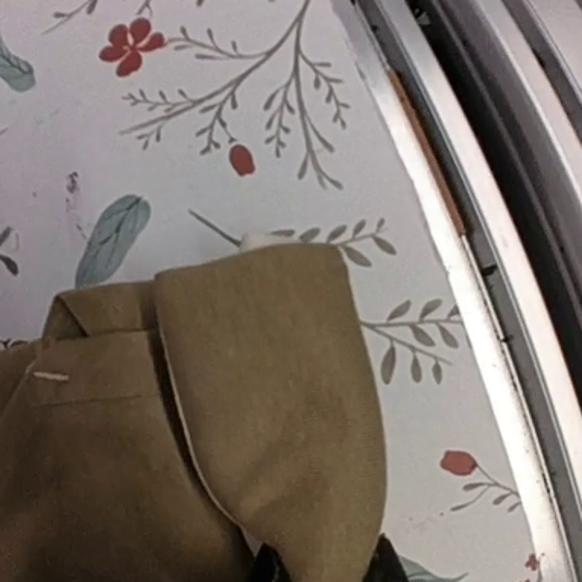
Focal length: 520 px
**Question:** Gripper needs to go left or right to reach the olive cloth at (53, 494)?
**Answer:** Left.

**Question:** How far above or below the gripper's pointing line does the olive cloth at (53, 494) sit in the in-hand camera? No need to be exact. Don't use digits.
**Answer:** One centimetre up.

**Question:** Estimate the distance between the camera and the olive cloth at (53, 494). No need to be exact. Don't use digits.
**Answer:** Nine centimetres.

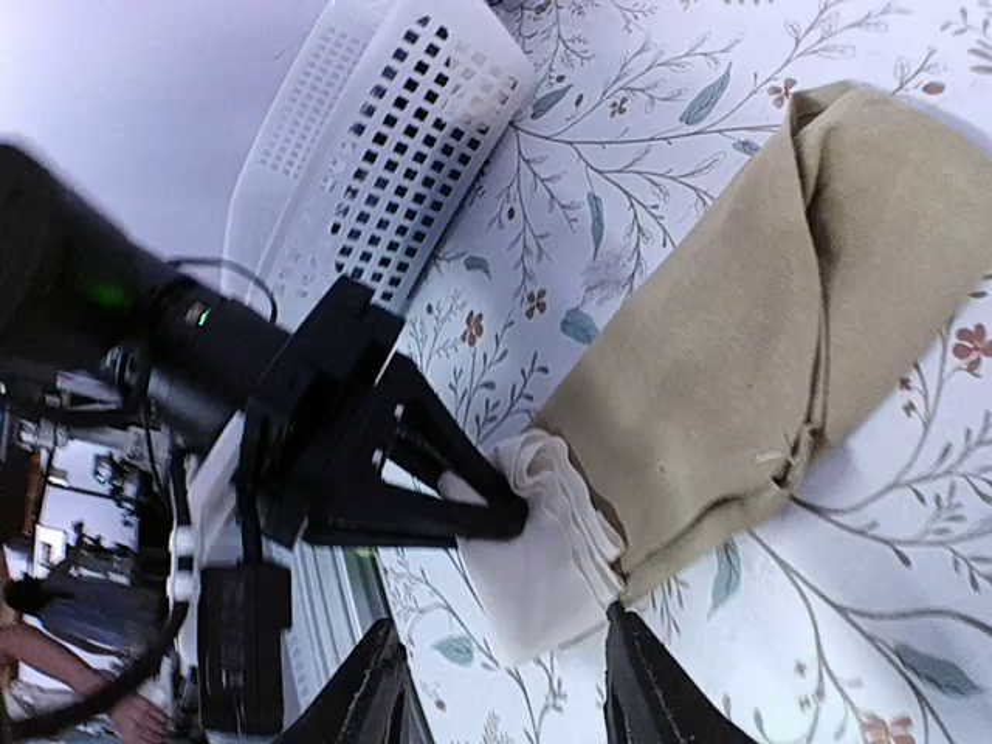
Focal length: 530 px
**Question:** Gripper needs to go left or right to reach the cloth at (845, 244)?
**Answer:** Right.

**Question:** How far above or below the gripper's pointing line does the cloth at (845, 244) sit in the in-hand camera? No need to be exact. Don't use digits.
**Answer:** Seven centimetres up.

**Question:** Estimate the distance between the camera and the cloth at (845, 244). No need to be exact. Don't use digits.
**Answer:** Twelve centimetres.

